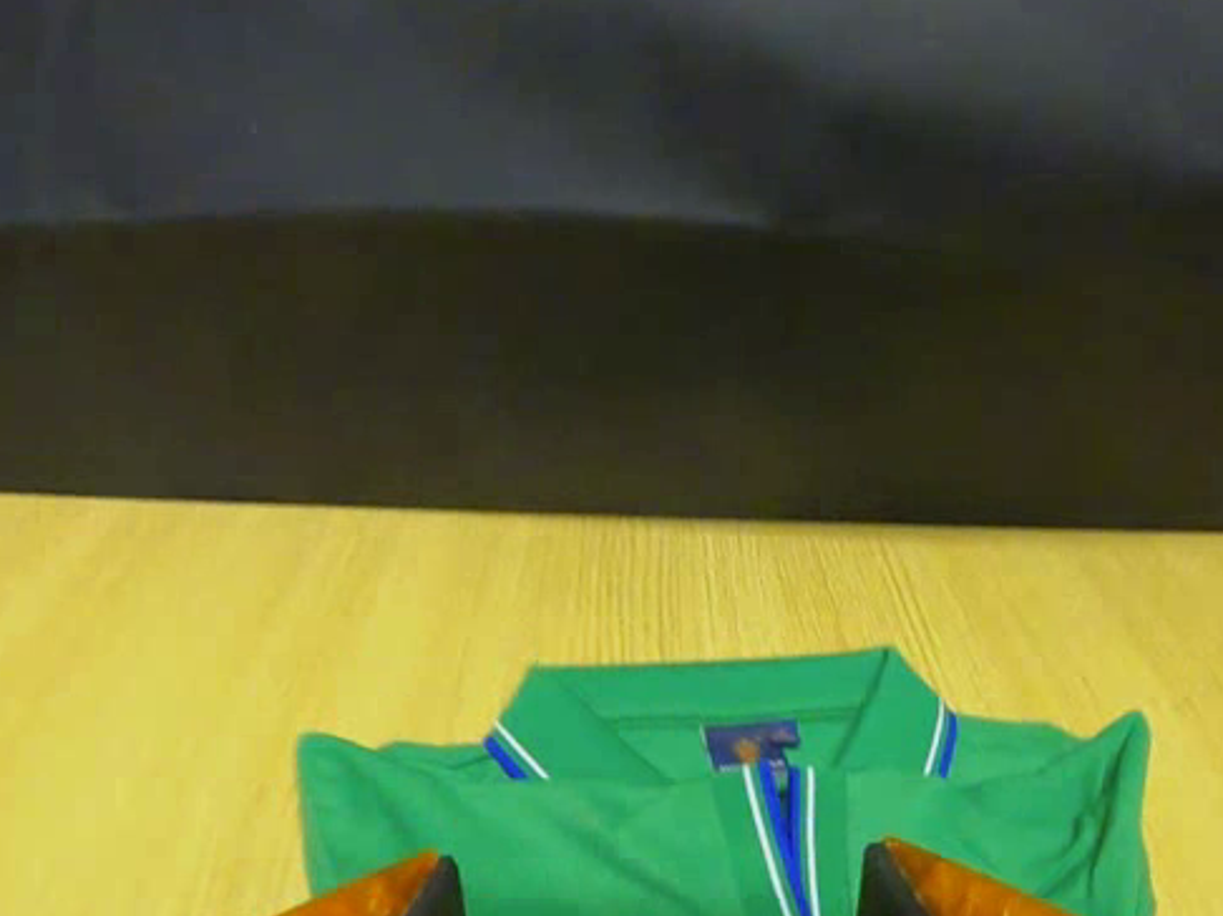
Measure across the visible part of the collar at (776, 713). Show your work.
Physical size ≈ 15.4 cm
Opposite edges: (499, 719), (949, 710)
Size in the image = √((949 - 499)² + (719 - 710)²) = 450 px
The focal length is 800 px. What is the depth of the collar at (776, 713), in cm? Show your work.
Distance = focal length · physical size / size in the image = 800 · 15.4 / 450 = 27.4 cm
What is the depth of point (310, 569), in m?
0.33
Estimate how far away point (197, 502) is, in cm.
34.2
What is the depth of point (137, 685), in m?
0.26
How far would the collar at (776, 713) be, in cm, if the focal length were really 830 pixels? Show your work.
Distance = focal length · physical size / size in the image = 830 · 15.4 / 450 = 28.4 cm
